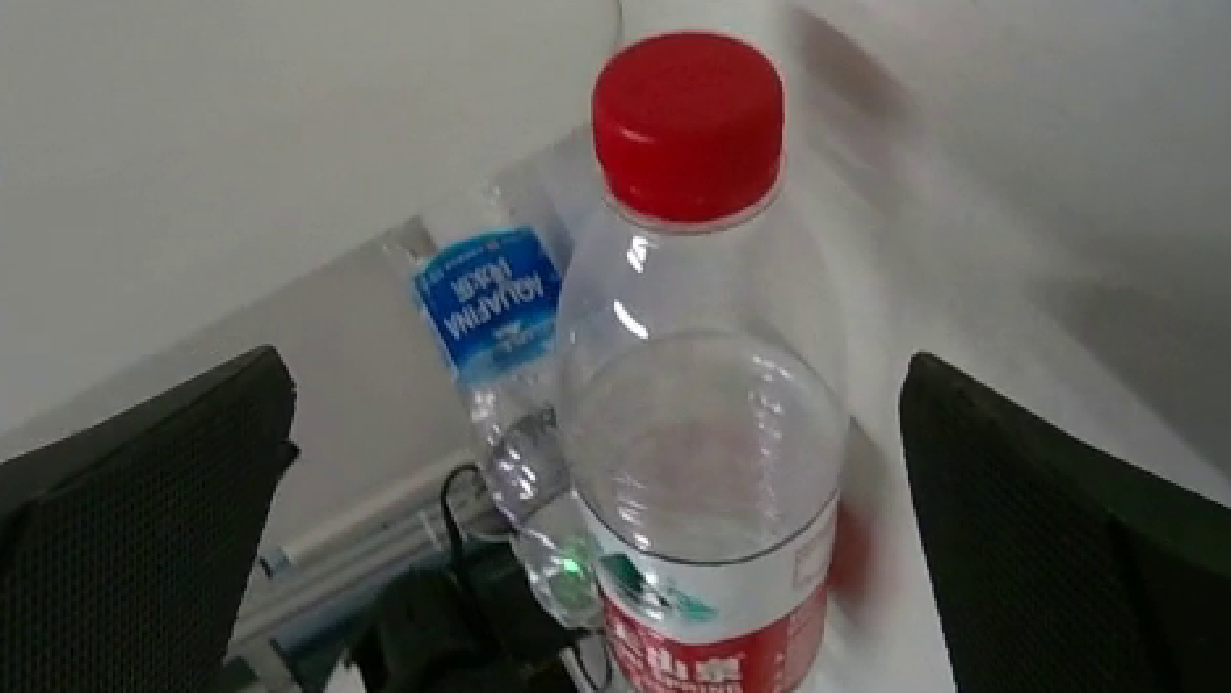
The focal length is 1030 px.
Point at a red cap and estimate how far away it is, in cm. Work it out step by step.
Pixel: (691, 124)
Edges: (687, 32), (687, 227)
Apparent size = 227 - 32 = 195 px
Actual size: about 3.1 cm
Distance from the camera = focal length * actual size / apparent size = 1030 * 3.1 / 195 = 16.4 cm
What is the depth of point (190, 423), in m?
0.116
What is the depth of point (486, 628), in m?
0.622
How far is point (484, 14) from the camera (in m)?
0.247
